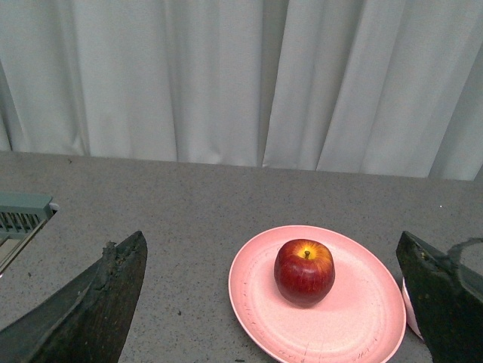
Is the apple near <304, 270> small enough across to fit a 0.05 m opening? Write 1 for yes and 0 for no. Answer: 0
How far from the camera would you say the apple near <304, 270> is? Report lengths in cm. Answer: 35.7 cm
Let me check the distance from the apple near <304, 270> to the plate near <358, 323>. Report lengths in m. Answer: 0.106 m
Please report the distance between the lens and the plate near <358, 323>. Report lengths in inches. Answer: 14.9 in
